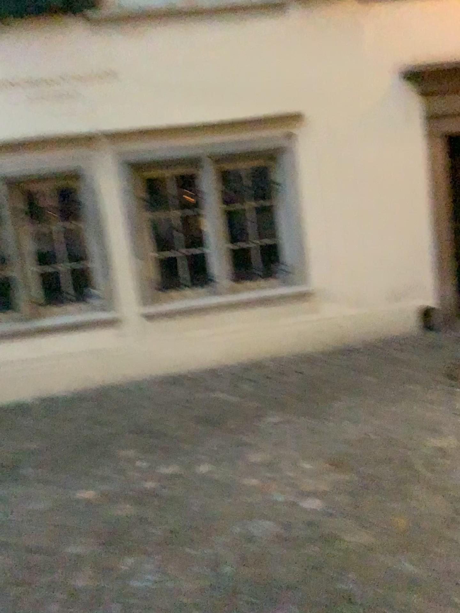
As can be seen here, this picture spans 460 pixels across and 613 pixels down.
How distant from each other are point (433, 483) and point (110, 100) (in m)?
4.07

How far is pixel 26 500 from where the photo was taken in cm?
288

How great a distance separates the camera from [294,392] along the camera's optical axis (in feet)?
13.4

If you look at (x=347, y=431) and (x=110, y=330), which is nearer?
(x=347, y=431)

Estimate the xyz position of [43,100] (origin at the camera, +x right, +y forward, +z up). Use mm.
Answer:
(-1670, 4566, 1792)

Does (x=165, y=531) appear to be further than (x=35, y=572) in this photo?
Yes

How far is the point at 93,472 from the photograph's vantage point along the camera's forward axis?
3.02 metres

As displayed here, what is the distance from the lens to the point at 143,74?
4730 millimetres

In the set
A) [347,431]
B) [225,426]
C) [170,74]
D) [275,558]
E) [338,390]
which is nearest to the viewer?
[275,558]

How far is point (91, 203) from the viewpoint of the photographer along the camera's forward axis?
4754 millimetres

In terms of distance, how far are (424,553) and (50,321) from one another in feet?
12.8

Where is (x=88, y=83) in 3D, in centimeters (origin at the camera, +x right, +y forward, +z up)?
(-128, 464, 197)

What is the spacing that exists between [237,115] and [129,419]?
2971mm

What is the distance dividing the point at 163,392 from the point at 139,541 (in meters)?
2.34

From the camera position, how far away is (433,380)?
4.02 metres

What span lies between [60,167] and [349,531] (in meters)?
3.99

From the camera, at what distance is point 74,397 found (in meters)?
4.98

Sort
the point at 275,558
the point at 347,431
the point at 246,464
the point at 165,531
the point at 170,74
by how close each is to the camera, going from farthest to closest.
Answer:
the point at 170,74 → the point at 347,431 → the point at 246,464 → the point at 165,531 → the point at 275,558

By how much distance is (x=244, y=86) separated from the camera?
4.85 m

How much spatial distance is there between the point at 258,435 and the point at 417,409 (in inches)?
43.2

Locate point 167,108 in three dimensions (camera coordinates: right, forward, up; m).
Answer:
(-0.57, 4.75, 1.80)

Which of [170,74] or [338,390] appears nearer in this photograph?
[338,390]

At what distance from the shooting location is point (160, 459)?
3.11 metres
